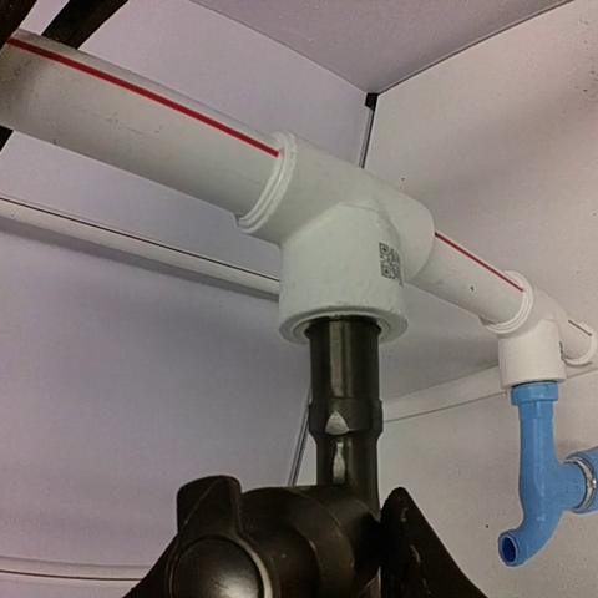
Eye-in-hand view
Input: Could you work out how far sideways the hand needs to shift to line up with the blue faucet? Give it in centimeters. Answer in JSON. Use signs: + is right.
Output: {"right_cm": 14.5}
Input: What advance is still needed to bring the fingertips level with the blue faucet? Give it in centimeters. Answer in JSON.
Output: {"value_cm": 5.3}
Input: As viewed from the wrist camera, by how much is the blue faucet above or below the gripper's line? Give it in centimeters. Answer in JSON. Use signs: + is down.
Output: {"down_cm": 8.1}
